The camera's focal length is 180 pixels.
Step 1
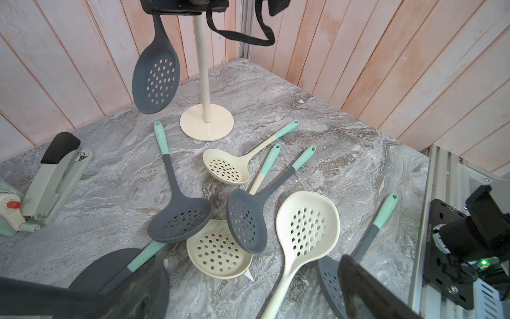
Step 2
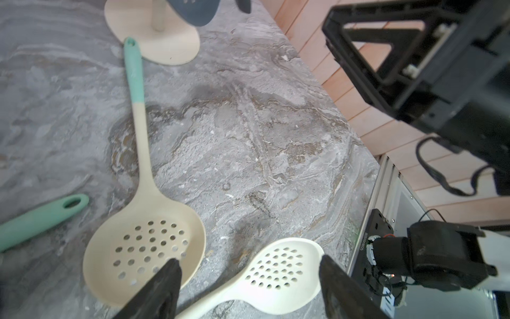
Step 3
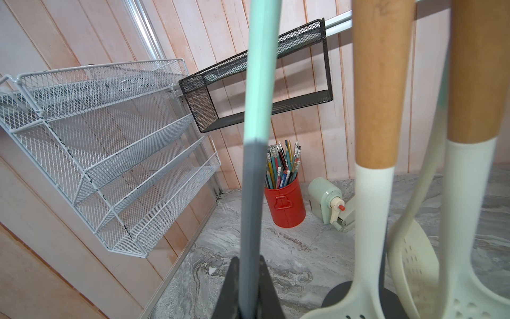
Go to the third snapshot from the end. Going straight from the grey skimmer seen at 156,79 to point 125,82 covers 29.5cm.
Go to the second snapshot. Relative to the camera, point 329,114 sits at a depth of 47.0cm.
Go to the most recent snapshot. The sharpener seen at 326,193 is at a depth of 37.8cm.
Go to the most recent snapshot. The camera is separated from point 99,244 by 38.3cm.
